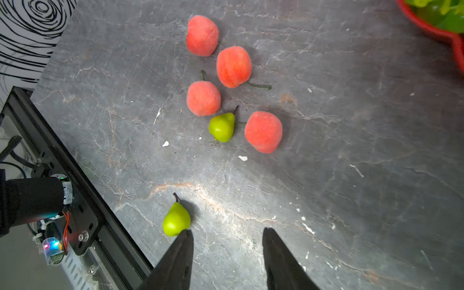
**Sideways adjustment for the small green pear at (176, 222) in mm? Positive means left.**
+57

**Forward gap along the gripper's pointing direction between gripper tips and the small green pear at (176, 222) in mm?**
70

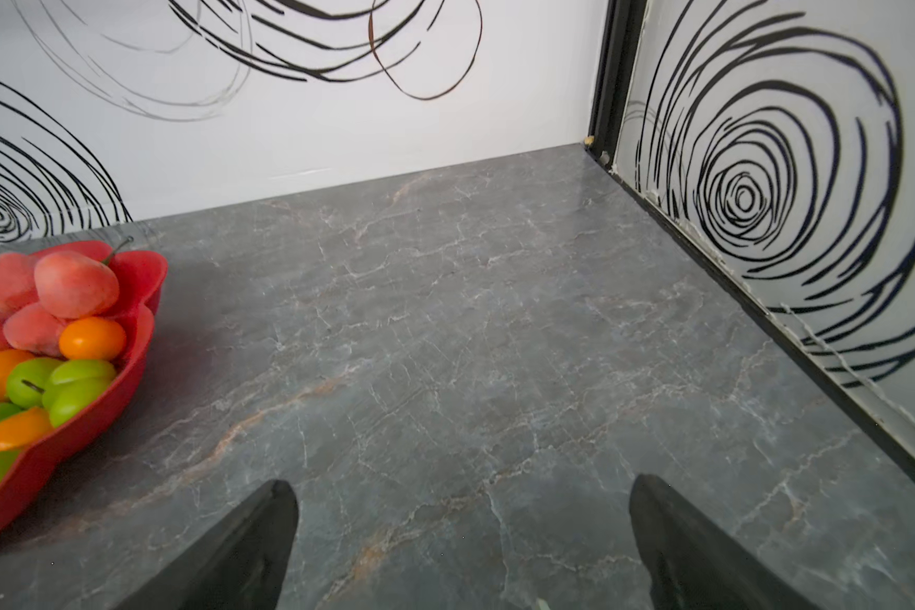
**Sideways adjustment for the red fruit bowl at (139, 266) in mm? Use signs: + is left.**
+237

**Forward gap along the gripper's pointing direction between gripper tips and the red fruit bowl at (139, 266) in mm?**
185

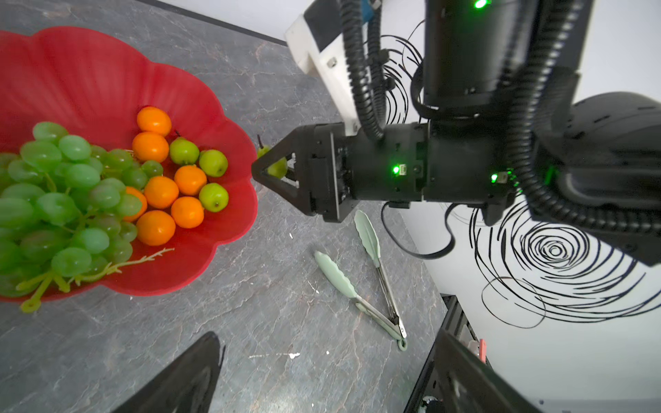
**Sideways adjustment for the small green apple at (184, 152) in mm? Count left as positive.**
+164

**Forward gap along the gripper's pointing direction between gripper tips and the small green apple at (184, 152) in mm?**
209

